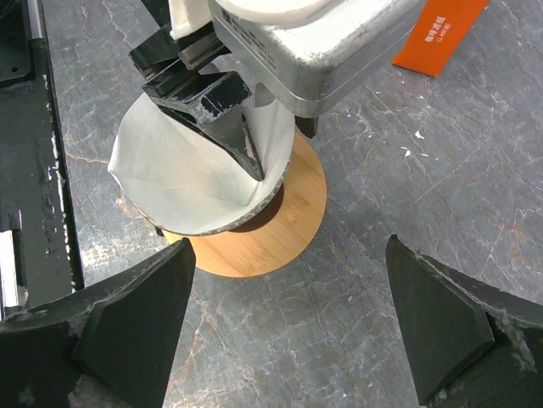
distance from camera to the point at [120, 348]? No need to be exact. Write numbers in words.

nine centimetres

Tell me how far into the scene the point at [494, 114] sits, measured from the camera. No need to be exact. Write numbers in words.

thirty-eight centimetres

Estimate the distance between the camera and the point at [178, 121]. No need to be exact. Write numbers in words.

twenty-two centimetres

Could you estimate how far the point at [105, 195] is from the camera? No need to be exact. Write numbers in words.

thirty-six centimetres

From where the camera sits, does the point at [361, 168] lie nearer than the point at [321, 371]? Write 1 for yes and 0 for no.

0

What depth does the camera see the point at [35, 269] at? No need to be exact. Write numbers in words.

thirty-four centimetres

